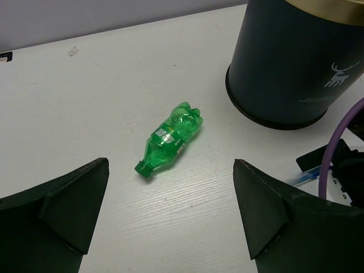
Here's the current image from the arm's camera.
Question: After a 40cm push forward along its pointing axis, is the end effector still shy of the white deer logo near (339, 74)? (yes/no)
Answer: No

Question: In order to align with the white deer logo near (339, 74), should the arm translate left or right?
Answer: Right

